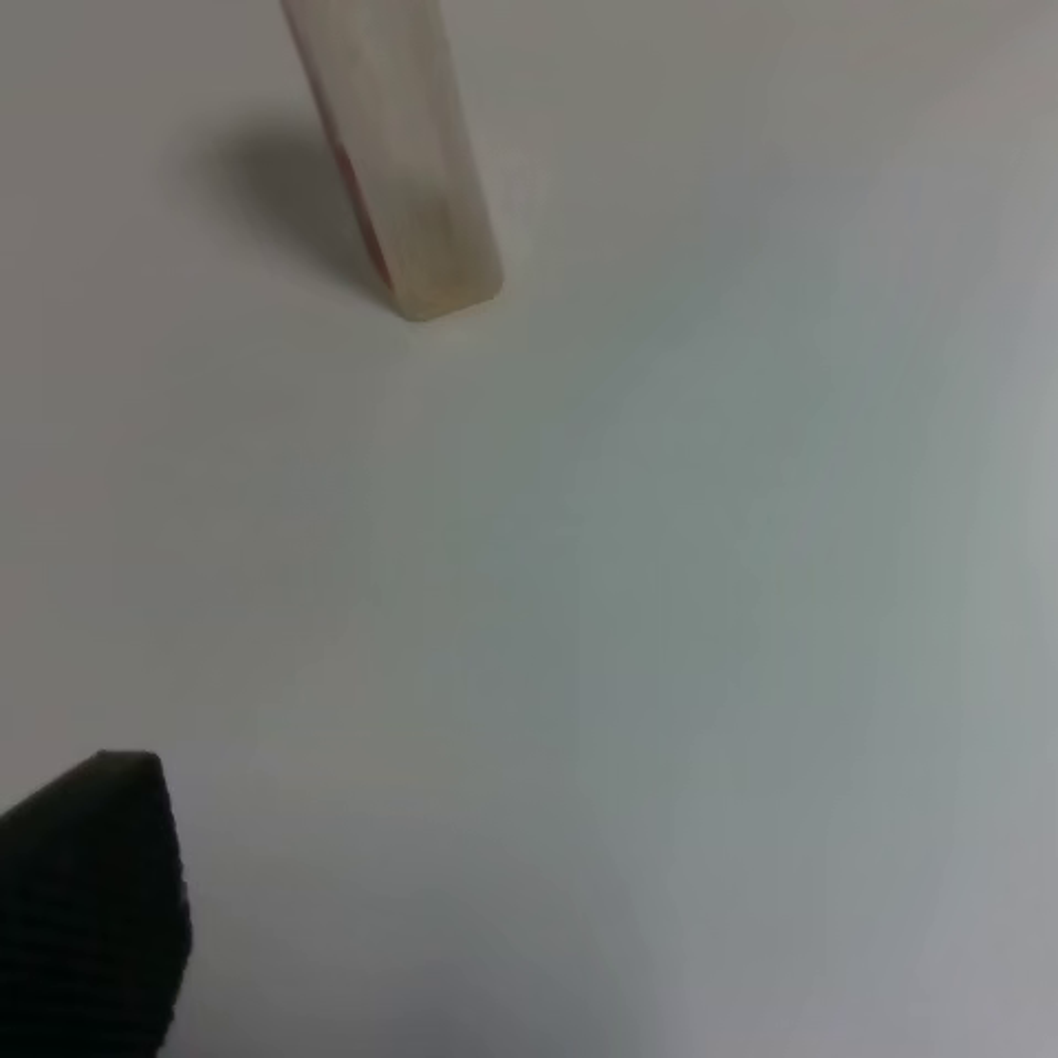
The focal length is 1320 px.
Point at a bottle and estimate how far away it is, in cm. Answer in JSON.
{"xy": [397, 153], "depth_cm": 44.5}
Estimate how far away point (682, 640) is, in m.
0.435
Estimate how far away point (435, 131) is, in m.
0.445
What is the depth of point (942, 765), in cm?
40.6
